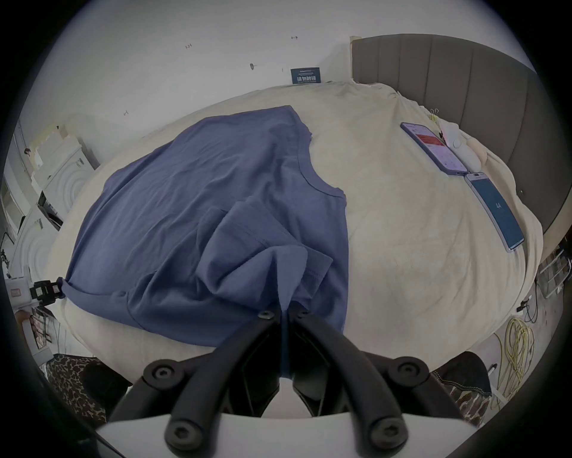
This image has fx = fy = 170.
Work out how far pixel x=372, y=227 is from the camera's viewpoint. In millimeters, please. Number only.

153

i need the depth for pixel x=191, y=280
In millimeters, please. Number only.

142

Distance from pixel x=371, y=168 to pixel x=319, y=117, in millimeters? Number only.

194

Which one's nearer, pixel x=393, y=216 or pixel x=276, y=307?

pixel x=276, y=307

